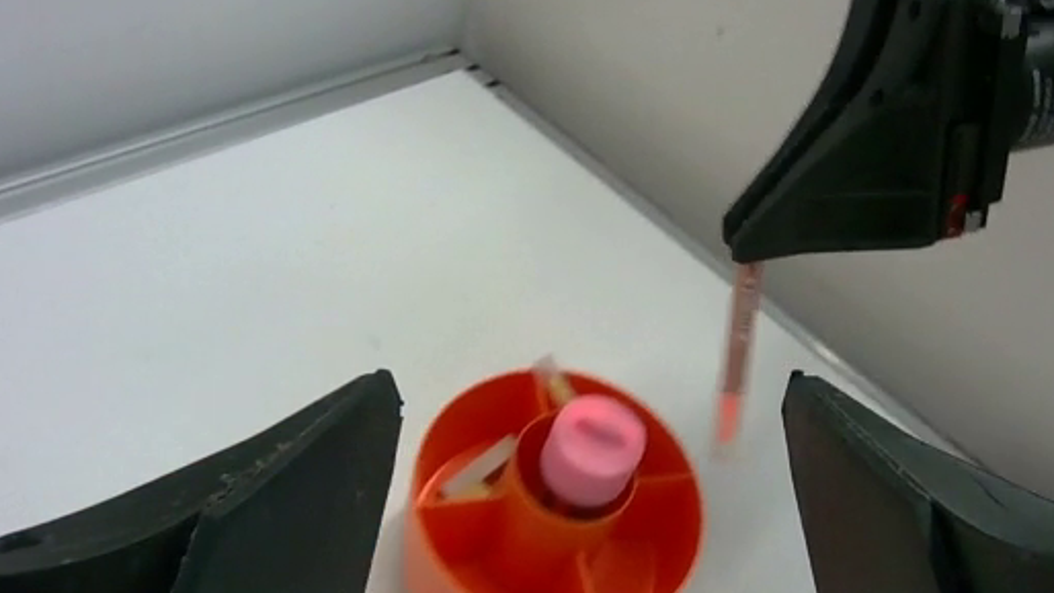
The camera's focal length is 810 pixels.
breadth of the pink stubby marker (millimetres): 41
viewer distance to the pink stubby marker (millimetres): 351
